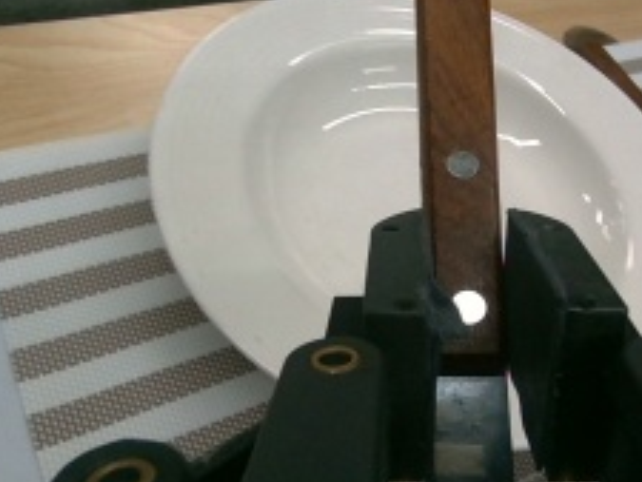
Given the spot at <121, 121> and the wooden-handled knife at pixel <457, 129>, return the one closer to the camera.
wooden-handled knife at pixel <457, 129>
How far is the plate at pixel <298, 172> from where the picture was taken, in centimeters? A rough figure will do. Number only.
25
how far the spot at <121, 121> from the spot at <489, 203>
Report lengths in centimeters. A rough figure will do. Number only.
23
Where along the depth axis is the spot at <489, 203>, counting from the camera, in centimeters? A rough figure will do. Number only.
9
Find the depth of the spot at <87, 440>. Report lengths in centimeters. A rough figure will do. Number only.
19
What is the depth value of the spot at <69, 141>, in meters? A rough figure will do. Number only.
0.25
